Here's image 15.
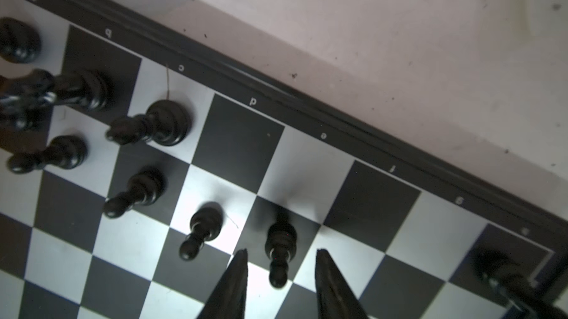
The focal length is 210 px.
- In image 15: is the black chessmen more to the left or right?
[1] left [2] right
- 1
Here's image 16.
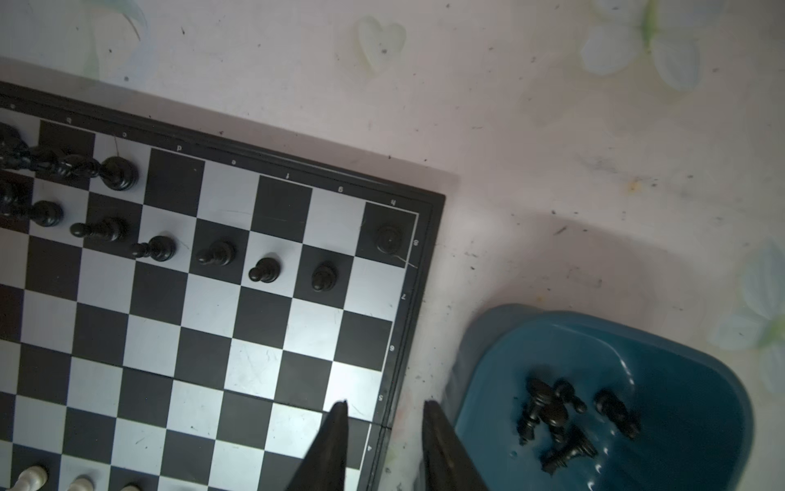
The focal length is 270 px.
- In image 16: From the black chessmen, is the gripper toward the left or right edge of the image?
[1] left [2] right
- 2
